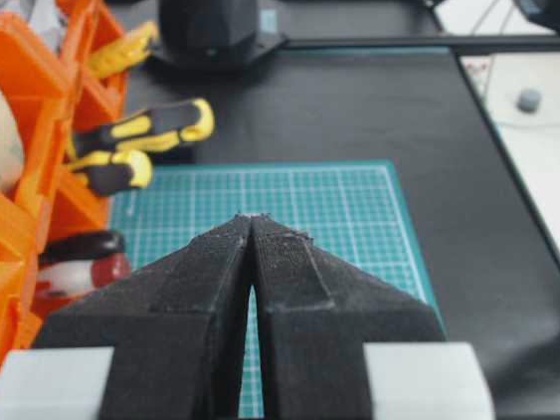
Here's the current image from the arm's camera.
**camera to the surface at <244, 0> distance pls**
74.8cm.

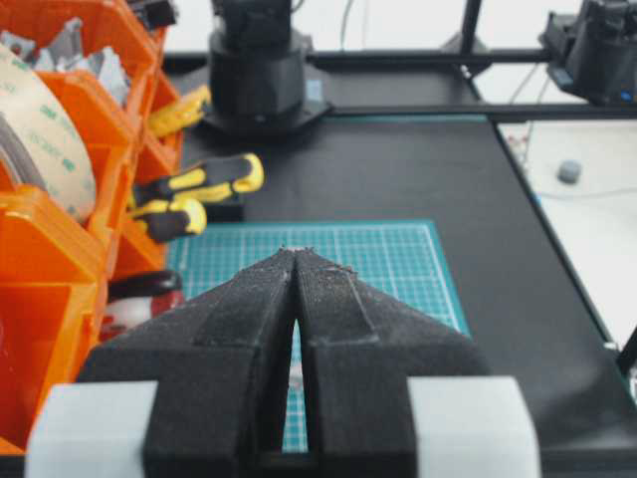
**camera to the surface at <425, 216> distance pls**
69.9cm.

